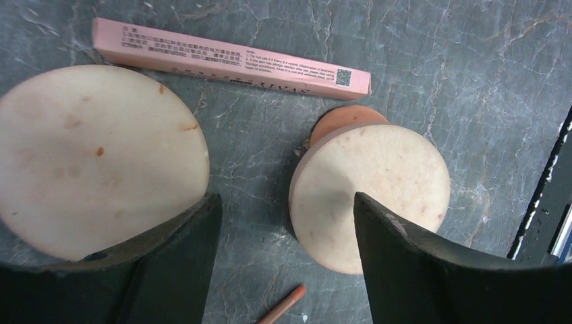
[request] For my depth test, please say which of the surface at (x=469, y=110) and the surface at (x=282, y=55) is the farther object. Reply in plain English.
[reply] In terms of distance to the camera, between the surface at (x=469, y=110) and the surface at (x=282, y=55) the larger belongs to the surface at (x=469, y=110).
[request] depth of the surface at (x=175, y=46)
[centimeters] Reply in plain English.
[reply] Relative to the camera, the surface at (x=175, y=46) sits at a depth of 12.3 cm.
[request] closer to camera: the surface at (x=458, y=254) or the surface at (x=280, y=59)? Reply in plain English.
[reply] Comparing the surface at (x=458, y=254) and the surface at (x=280, y=59), the smaller distance from the camera belongs to the surface at (x=458, y=254).
[request] Find the depth of the surface at (x=241, y=42). [centimeters] Reply in plain English.
[reply] Looking through the camera, the surface at (x=241, y=42) is about 15.2 cm away.
[request] how about the surface at (x=518, y=259), is it farther than 10 cm from the camera
[reply] Yep.
[request] how far between the surface at (x=282, y=55) and the surface at (x=518, y=259)
[centimeters] Reply in plain English.
[reply] Measured point to point, the surface at (x=282, y=55) and the surface at (x=518, y=259) are 26.5 cm apart.
